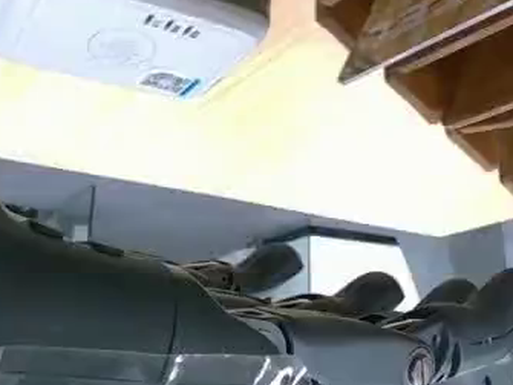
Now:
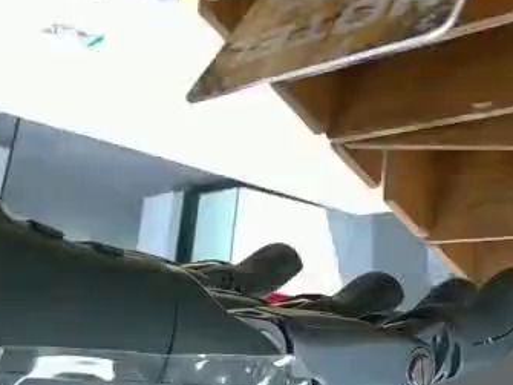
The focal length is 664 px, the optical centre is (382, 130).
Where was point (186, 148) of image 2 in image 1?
[269, 188]
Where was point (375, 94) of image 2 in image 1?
[484, 76]
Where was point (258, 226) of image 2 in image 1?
[331, 270]
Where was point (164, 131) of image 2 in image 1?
[248, 173]
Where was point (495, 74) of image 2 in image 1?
out of view
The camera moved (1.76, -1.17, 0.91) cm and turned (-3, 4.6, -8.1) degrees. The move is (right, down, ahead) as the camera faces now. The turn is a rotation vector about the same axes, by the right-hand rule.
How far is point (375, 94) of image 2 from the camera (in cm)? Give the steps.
In image 1: (484, 76)
Lens distortion: small
Without the rotation = (484, 76) rotated by (3, -4.6, 8.1) degrees = (440, 53)
Shift in x = 440 − 375 = 65 px
Pixels from centre = 440 − 382 = 58 px
Depth = (focal length × move right − pixels from centre × move ahead) / shift = (664 × 1.76 − 58 × 0.91) / 65 = (1168.64 − 52.78) / 65 = 1115.86 / 65 = 17.2 cm
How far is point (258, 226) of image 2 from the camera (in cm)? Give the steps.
In image 1: (331, 270)
Lens distortion: small
Without the rotation = (331, 270) rotated by (3, -4.6, 8.1) degrees = (261, 223)
Shift in x = 261 − 258 = 3 px, too small to triangulate
Estimated depth ≈ 349.8 cm
